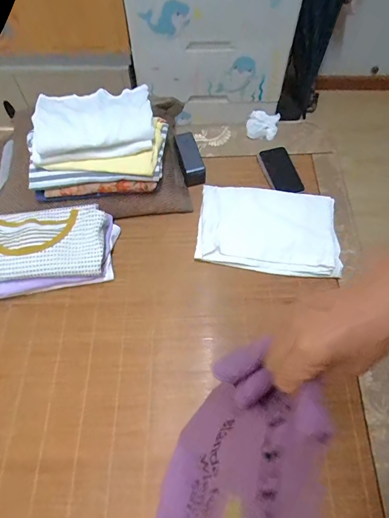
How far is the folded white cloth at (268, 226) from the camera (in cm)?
75.5
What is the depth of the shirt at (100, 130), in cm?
71.6
